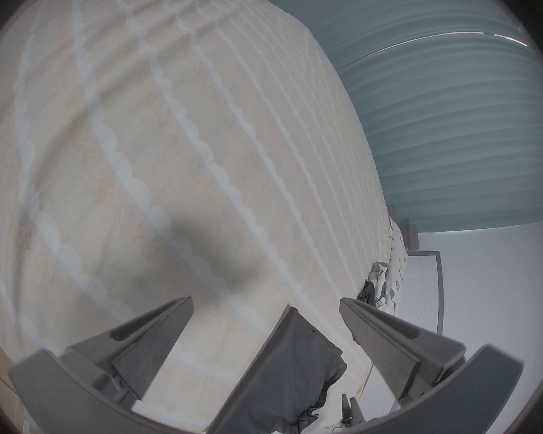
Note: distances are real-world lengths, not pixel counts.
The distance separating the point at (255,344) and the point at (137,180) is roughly 221 millimeters.
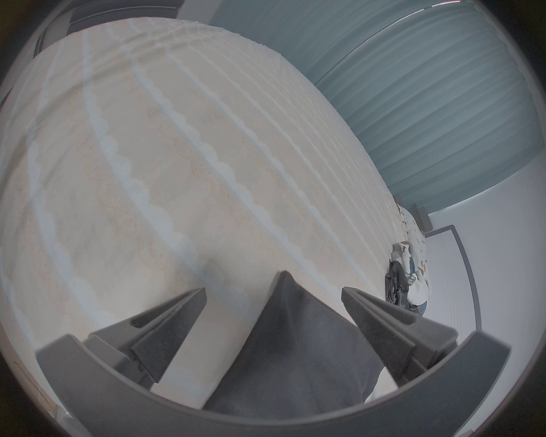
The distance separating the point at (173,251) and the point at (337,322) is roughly 193 millimeters.
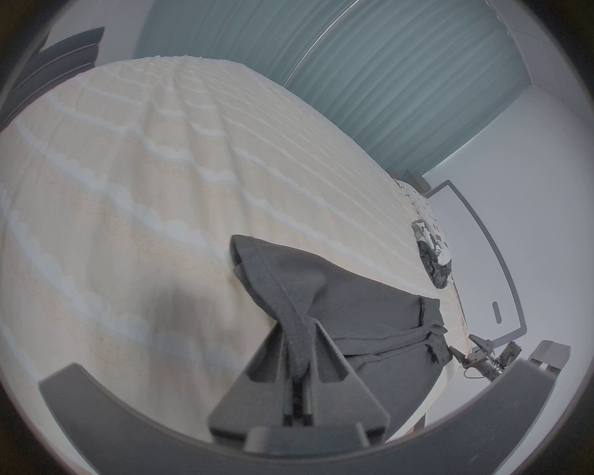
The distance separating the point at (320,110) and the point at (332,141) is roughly 908 millimeters.
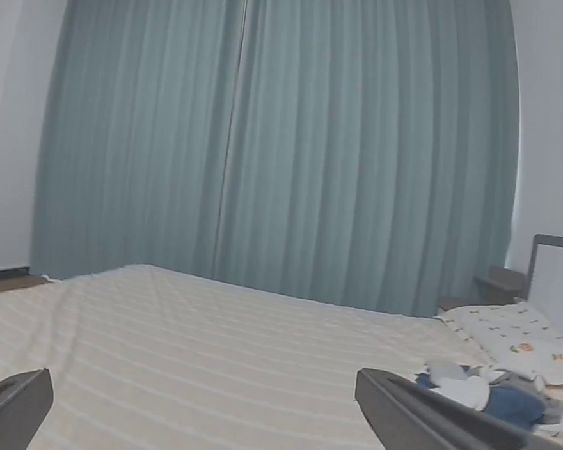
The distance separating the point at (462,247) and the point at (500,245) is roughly 240 millimeters.
